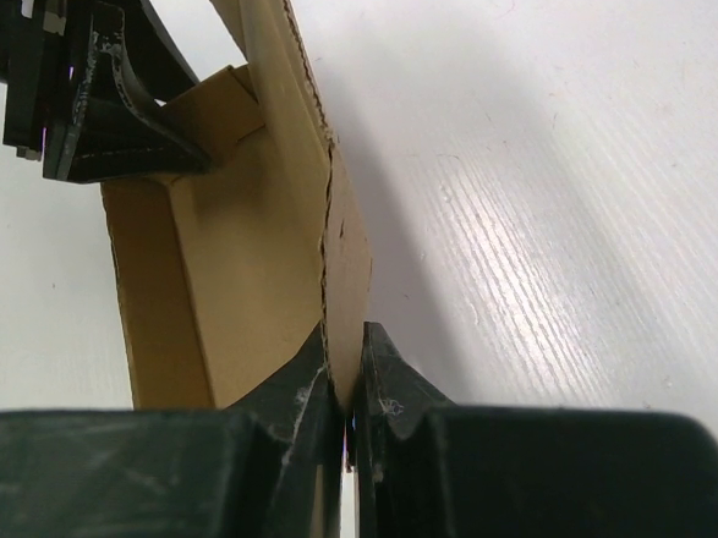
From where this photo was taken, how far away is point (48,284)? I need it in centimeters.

It's 34.3 cm away.

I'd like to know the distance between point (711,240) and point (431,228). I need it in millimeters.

Just about 126 mm.

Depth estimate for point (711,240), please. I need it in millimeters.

That's 208 mm.

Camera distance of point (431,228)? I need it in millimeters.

Around 255 mm.

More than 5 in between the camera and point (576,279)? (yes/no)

Yes.

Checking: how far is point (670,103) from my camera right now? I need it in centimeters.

It's roughly 23.0 cm from the lens.

